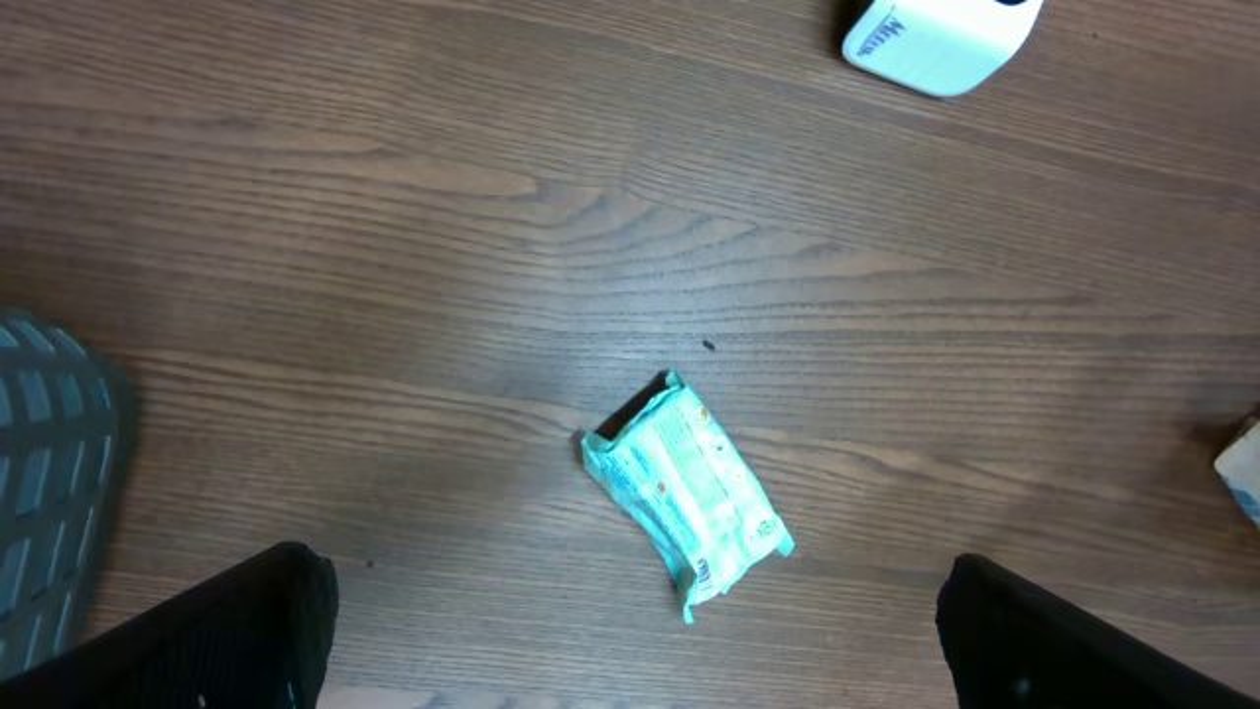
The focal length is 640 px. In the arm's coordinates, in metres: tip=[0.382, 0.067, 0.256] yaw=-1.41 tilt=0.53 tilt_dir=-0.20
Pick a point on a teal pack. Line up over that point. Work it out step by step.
Teal pack: at (672, 471)
Spot straight below the gripper: (534, 434)
Error right in the picture ≈ 0.071 m
Error up in the picture ≈ -0.018 m
Picture right, in the arm's axes = (cos(yaw), sin(yaw)) = (cos(-1.41), sin(-1.41)) = (0.160, -0.987)
Picture up, in the arm's axes = (-sin(yaw), cos(yaw)) = (0.987, 0.160)
Move = error right · picture right + error up · picture up = 0.071 · (0.160, -0.987) + (-0.018) · (0.987, 0.160) = (-0.006, -0.073) m
New position = tip + move = (0.382, 0.067) + (-0.006, -0.073) = (0.376, -0.006) m
Distance to move = √((-0.006)² + (-0.073)²) = 0.073 m
Already lined up (within 0.02 m)? 0.073 ≥ 0.02, so no
